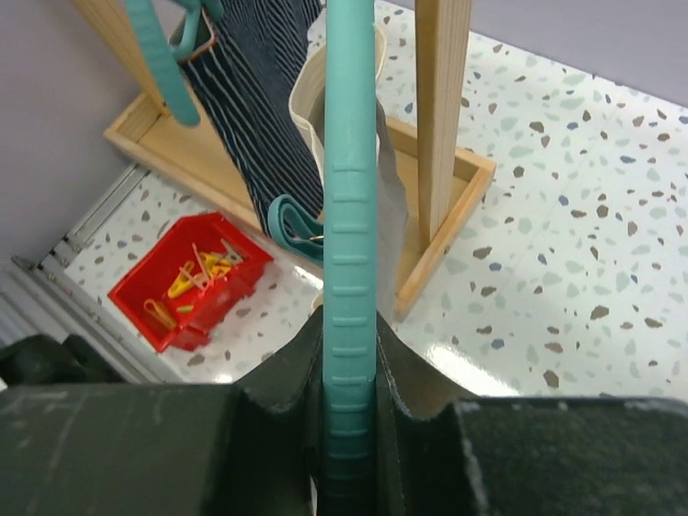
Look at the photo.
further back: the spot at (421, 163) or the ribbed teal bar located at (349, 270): The spot at (421, 163).
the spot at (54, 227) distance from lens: 27.7 inches.
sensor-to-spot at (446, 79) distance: 11.7 inches.
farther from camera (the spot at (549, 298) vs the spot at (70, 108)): The spot at (70, 108).
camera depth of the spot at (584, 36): 23.5 inches.
